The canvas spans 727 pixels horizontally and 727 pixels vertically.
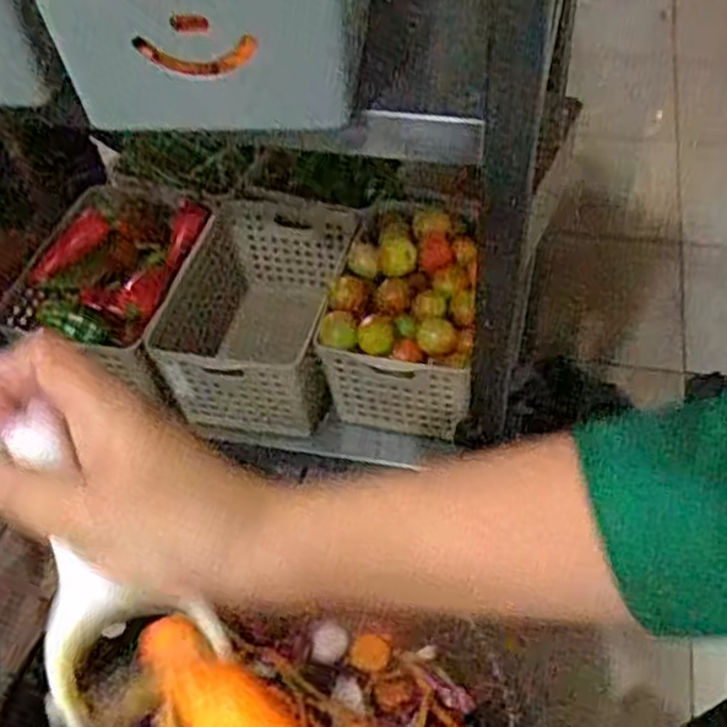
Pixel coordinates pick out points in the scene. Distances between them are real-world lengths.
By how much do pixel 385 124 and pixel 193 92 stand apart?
13.5 cm

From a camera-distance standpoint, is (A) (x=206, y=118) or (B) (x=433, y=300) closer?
(A) (x=206, y=118)

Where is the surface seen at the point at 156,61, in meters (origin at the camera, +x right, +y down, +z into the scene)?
(-0.131, -0.191, 0.551)

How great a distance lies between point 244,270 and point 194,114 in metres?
0.550

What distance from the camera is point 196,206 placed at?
106.9 centimetres

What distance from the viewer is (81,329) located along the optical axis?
0.930 meters

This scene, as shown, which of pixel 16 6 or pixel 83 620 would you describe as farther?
pixel 16 6

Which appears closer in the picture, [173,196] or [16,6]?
[16,6]

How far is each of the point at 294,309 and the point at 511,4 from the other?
0.581 m

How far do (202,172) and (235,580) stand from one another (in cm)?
84.2

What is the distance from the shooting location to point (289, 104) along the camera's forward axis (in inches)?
22.56

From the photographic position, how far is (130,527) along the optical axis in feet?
0.955

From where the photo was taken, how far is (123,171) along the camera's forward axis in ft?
3.548

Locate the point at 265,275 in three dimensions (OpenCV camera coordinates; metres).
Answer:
(-0.130, -0.117, 1.126)

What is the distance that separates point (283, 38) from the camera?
1.740 feet

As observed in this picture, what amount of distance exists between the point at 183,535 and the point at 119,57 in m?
0.372

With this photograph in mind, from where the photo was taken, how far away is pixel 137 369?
3.090 ft

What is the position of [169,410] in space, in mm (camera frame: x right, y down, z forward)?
(-227, 56, 985)

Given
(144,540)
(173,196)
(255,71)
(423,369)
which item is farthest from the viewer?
(173,196)

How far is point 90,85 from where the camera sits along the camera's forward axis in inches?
22.28

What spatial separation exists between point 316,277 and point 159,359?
10.44 inches

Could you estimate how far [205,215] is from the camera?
1.084 metres

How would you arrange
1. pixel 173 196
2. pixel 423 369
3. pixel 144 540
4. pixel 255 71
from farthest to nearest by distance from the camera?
1. pixel 173 196
2. pixel 423 369
3. pixel 255 71
4. pixel 144 540
